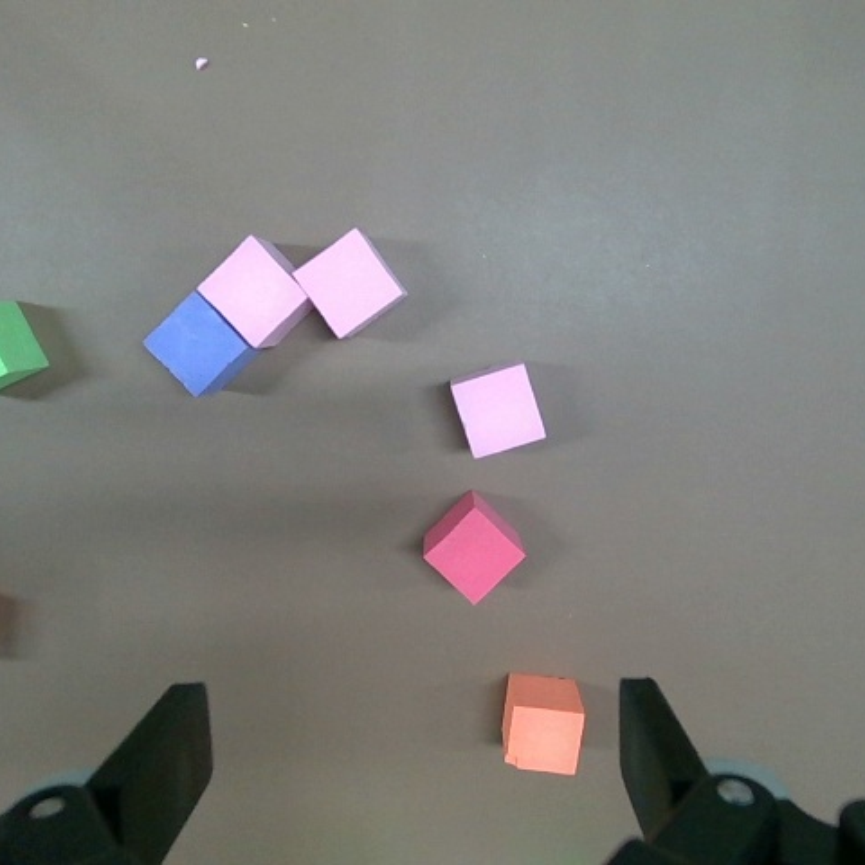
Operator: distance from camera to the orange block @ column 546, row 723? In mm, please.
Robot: 590 mm
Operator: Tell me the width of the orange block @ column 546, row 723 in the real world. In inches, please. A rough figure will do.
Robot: 3 in
